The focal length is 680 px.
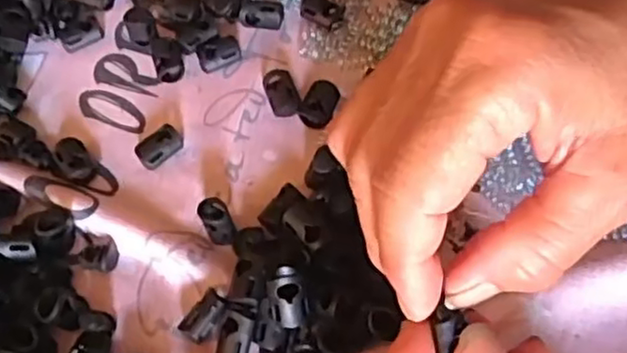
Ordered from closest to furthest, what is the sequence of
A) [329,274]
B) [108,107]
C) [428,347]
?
1. [428,347]
2. [329,274]
3. [108,107]

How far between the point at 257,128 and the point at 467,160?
0.144 metres

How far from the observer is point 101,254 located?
0.900 ft

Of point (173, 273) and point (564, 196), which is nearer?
point (564, 196)

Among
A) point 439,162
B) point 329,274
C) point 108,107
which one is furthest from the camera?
point 108,107

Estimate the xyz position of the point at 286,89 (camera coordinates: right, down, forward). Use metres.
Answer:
(-0.012, -0.038, 0.298)

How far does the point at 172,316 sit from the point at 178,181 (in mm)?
59

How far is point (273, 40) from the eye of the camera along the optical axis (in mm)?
322

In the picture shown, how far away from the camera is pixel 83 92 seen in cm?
31.6

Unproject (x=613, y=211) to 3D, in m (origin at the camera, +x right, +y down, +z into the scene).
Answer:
(0.083, 0.010, 0.187)

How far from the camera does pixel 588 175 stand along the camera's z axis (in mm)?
185

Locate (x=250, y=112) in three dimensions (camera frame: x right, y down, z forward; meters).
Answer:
(-0.029, -0.029, 0.304)

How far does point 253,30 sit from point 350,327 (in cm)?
15.2

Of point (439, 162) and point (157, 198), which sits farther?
point (157, 198)

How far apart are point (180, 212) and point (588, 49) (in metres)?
0.176

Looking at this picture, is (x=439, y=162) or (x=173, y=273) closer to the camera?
(x=439, y=162)

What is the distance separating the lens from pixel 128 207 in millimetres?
284

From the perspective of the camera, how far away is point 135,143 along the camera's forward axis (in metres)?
0.301

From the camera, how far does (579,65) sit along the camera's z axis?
172 millimetres

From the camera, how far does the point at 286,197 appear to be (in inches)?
10.80

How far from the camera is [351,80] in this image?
1.024 ft

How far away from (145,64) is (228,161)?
6.9 centimetres
